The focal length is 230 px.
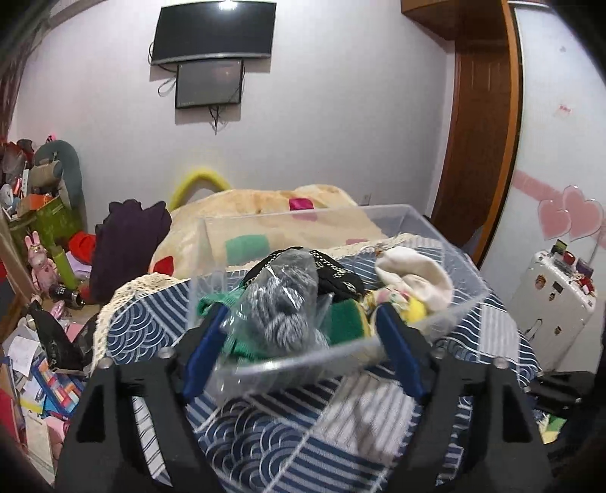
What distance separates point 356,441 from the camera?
134 mm

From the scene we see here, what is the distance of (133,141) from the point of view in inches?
41.54

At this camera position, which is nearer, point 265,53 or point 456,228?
point 265,53

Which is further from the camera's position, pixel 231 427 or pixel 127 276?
pixel 127 276

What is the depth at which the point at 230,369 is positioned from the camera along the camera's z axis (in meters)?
0.114

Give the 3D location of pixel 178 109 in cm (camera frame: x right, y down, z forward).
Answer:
(-75.1, -81.7, 108.4)

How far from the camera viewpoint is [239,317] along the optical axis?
0.129m

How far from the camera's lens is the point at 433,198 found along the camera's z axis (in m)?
2.161

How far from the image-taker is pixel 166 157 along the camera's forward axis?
120.4 centimetres

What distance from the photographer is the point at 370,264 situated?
29.6cm

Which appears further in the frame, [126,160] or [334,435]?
[126,160]

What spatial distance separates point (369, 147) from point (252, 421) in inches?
73.45

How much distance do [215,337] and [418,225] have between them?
0.261 metres

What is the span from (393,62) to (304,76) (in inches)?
31.42

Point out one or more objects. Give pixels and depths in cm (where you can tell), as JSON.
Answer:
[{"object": "black chained bag", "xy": [336, 273], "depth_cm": 19.4}, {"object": "yellow toy", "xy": [416, 306], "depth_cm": 18.6}, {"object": "white cloth", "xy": [412, 273], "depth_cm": 22.6}, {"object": "beige blanket", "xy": [265, 204], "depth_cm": 73.9}, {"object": "white suitcase", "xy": [556, 299]}, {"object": "wooden door", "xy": [481, 125], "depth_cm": 139.0}]

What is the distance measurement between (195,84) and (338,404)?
1.483 metres

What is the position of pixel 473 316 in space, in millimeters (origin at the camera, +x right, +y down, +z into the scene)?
(215, 90, 227)

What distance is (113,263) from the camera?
0.487 m
